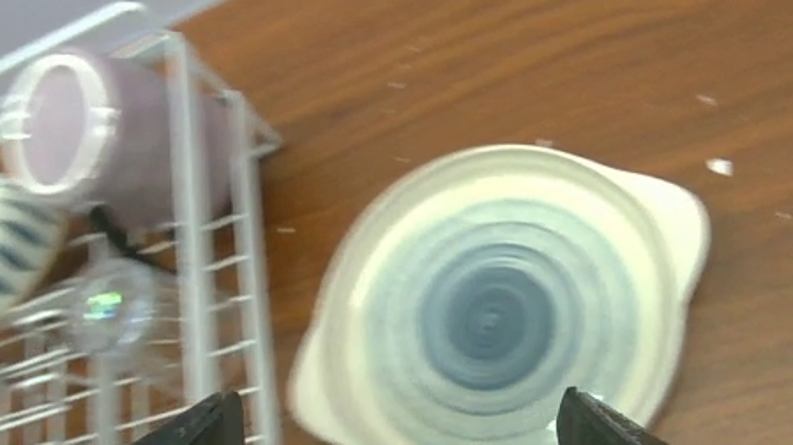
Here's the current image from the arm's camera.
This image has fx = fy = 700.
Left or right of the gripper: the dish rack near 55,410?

left

